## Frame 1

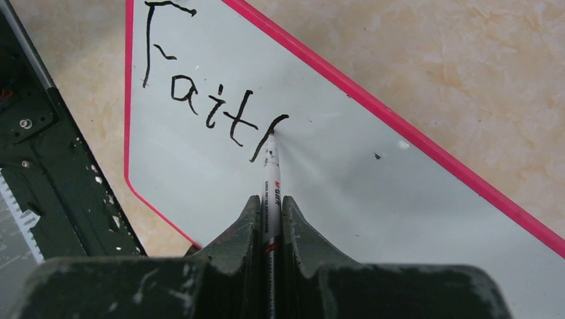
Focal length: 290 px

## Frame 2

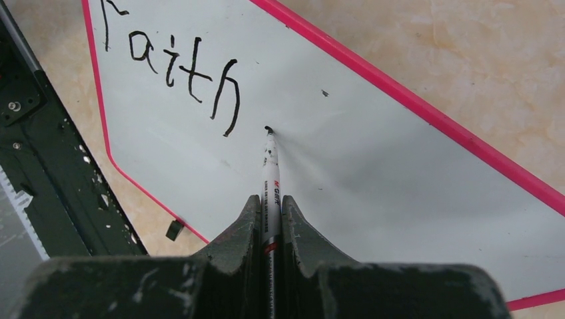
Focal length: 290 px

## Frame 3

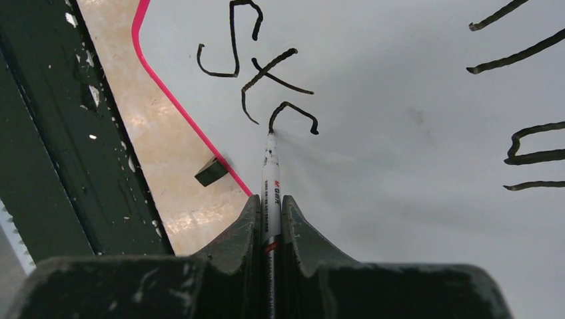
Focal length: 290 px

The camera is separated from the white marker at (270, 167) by 157 millimeters.
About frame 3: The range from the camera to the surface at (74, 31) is 233 millimeters.
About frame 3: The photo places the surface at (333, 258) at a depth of 71 millimeters.
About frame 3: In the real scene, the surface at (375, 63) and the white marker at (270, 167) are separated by 73 millimeters, point to point.
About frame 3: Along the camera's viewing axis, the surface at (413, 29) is 113 millimeters out.
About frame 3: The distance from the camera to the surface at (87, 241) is 263 millimeters.
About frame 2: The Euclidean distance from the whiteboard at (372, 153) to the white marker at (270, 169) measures 56 millimeters.
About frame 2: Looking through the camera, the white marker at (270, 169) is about 152 millimeters away.
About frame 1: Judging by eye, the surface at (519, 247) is 148 millimeters from the camera.
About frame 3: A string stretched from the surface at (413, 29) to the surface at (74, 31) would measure 258 millimeters.
